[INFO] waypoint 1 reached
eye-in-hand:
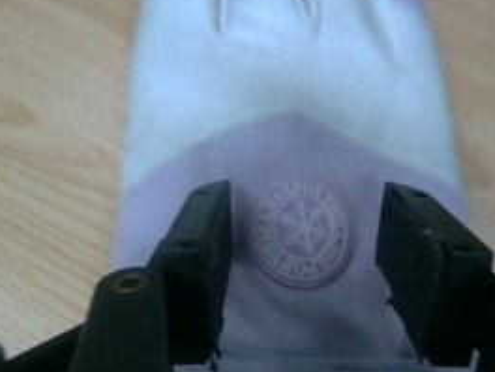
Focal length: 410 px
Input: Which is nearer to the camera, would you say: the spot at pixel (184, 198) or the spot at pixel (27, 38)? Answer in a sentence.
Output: I'd say the spot at pixel (184, 198).
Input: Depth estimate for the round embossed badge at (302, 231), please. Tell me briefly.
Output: Roughly 10.7 centimeters from the viewpoint.
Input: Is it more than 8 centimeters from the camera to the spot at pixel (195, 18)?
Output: yes
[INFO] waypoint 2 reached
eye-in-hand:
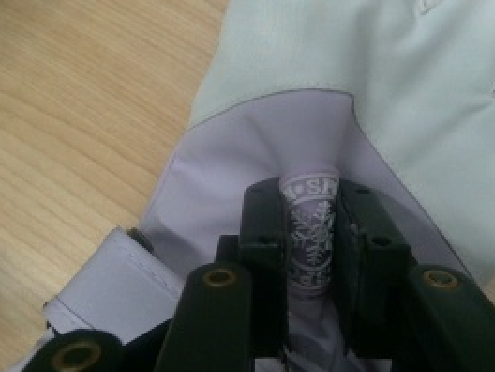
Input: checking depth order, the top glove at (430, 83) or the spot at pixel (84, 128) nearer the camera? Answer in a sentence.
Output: That would be the top glove at (430, 83).
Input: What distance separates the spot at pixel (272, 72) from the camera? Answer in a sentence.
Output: The depth is 11.3 centimeters.
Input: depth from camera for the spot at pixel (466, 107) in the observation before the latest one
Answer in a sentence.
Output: It's about 16.2 centimeters away.
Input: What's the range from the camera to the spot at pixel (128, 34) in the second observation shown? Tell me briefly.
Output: 20.3 centimeters or so.
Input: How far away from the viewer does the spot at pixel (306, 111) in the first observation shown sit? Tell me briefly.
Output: 9.7 centimeters from the camera.
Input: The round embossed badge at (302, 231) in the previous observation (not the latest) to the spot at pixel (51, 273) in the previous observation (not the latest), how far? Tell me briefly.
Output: About 8.6 centimeters apart.
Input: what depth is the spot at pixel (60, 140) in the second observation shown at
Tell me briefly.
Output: 19.2 centimeters from the camera.
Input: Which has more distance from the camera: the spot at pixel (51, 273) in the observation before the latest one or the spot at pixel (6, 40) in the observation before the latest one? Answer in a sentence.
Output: The spot at pixel (6, 40) in the observation before the latest one is farther.
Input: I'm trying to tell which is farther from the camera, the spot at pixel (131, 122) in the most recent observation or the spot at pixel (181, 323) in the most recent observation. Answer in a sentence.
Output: I'd go with the spot at pixel (131, 122) in the most recent observation.
